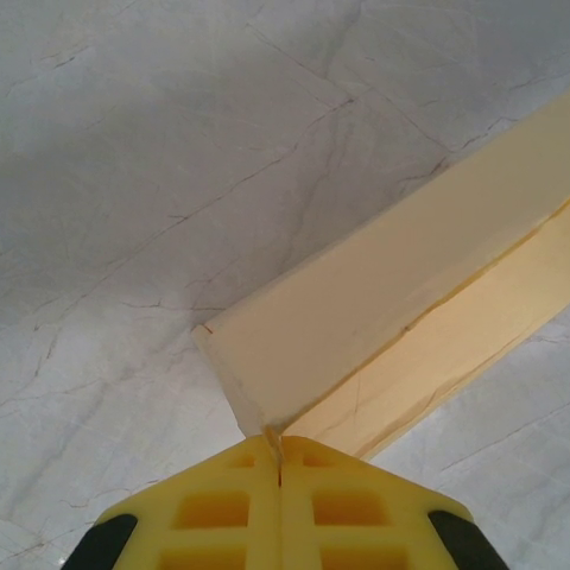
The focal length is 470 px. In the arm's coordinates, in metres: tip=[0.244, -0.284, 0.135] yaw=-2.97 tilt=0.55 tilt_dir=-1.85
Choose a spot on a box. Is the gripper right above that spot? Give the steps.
Box: pixel (438, 273)
Going straight down, the gripper lands at: (210, 377)
Offset right in the image ≈ 0.035 m
Offset up in the image ≈ 0.039 m
Image right, in the arm's axes = (cos(yaw), sin(yaw)) = (cos(-2.97), sin(-2.97)) = (-0.985, -0.171)
Image up, in the arm's axes = (-sin(yaw), cos(yaw)) = (0.171, -0.985)
Move = offset right * image right + offset up * image up = 0.035 * (-0.985, -0.171) + 0.039 * (0.171, -0.985) = (-0.028, -0.044) m
New position = tip + move = (0.244, -0.284) + (-0.028, -0.044) = (0.216, -0.328) m
Distance to move = sqrt((-0.028)^2 + (-0.044)^2) = 0.052 m
Lined up (within 0.02 m)? 0.052 >= 0.02, so no
